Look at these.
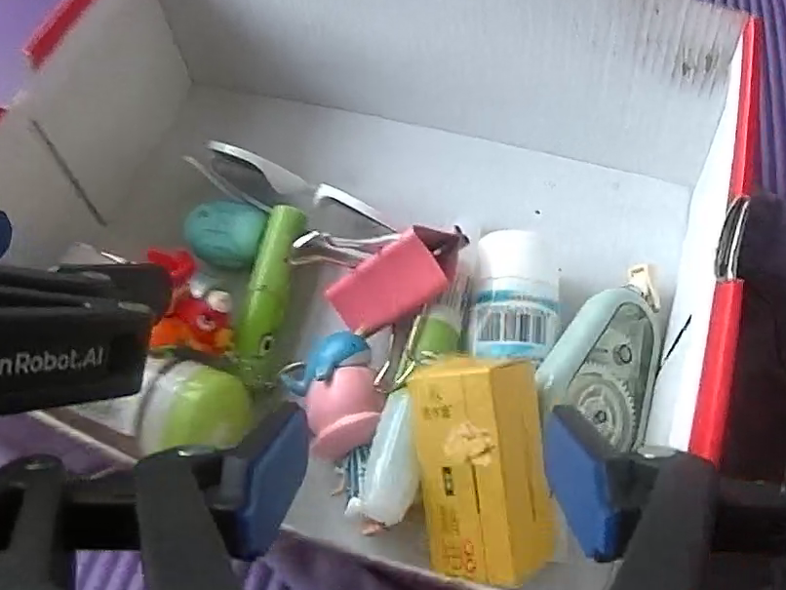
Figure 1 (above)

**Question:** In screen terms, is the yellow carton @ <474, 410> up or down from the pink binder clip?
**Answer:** down

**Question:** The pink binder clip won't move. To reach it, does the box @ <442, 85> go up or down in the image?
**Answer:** down

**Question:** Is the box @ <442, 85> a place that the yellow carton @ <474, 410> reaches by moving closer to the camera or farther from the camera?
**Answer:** farther

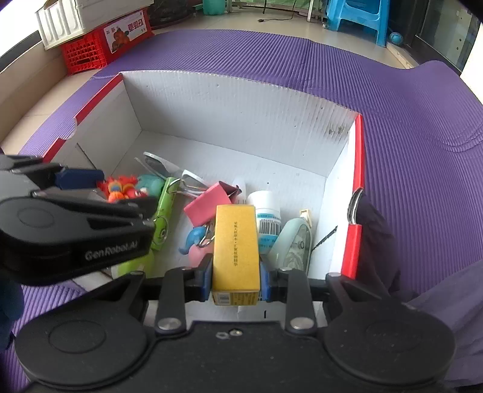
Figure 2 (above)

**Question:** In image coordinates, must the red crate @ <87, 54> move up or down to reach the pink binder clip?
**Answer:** down

